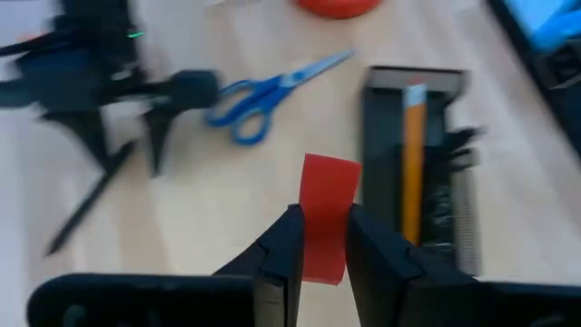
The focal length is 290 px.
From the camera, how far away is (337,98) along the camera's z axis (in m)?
0.352

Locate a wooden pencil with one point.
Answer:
(413, 155)

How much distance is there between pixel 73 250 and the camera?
0.303 metres

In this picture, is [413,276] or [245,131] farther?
[245,131]

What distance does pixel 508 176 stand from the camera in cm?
33.4

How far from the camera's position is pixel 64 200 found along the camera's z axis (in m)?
0.315

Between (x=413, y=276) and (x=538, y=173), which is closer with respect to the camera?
(x=413, y=276)

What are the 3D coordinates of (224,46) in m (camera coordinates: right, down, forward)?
(-0.085, -0.149, 0.365)

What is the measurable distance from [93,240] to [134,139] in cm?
11.6

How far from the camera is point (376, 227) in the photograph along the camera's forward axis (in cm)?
8.4

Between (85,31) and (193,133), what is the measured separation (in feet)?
0.460

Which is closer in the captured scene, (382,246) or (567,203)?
(382,246)

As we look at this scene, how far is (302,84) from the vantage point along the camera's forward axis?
356 mm

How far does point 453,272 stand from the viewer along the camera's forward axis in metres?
0.061

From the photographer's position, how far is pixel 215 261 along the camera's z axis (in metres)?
0.304

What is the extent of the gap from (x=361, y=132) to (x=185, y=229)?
22.0cm

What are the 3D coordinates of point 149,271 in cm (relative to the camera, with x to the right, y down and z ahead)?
(-14.8, 10.7, 30.0)

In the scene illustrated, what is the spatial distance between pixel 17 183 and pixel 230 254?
24.8cm
